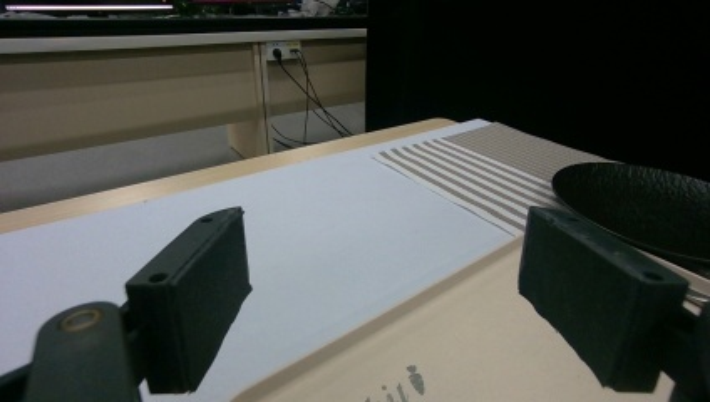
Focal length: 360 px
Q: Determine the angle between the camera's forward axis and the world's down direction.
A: 61 degrees
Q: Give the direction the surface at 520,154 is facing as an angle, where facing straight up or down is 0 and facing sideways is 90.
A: 2 degrees
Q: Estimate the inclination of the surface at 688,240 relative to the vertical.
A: 83 degrees
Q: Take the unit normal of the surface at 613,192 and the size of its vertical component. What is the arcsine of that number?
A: 75 degrees
